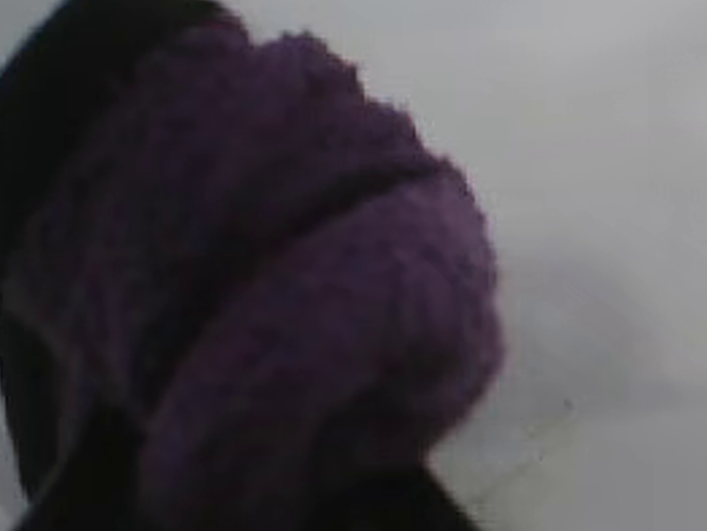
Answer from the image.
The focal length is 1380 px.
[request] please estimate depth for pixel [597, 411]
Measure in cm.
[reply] Looks like 17.3 cm.
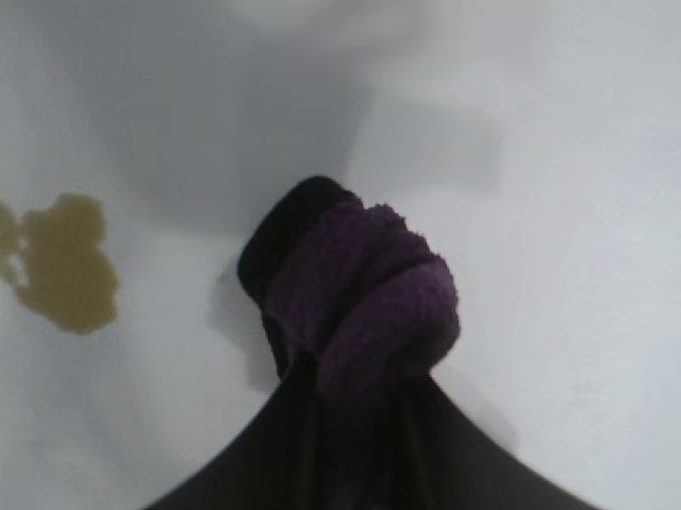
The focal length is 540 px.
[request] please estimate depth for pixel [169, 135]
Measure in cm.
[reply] Looks like 18.9 cm.
